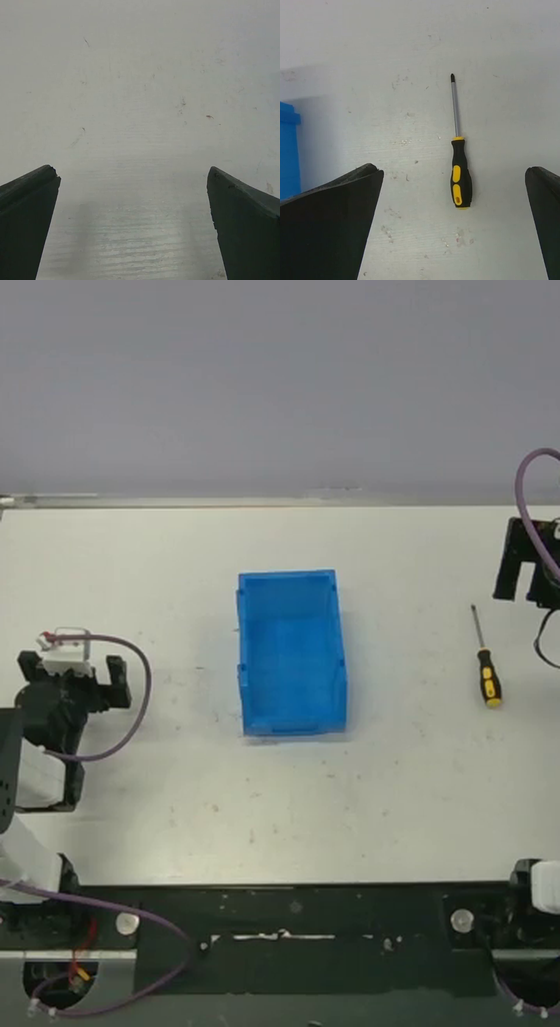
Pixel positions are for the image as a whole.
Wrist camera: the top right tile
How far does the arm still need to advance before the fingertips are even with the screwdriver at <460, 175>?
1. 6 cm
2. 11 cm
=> 2
